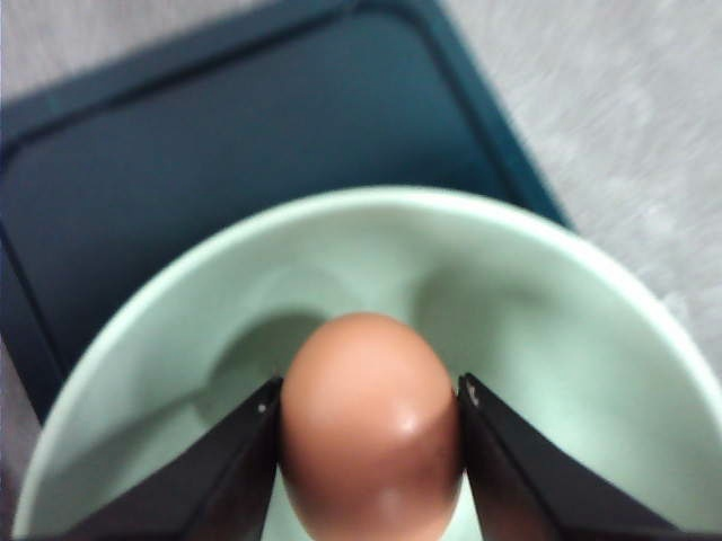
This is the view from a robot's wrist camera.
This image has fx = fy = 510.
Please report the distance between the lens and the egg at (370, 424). 10.0 cm
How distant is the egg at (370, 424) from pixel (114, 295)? 9.1 cm
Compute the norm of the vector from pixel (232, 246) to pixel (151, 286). 1.7 cm
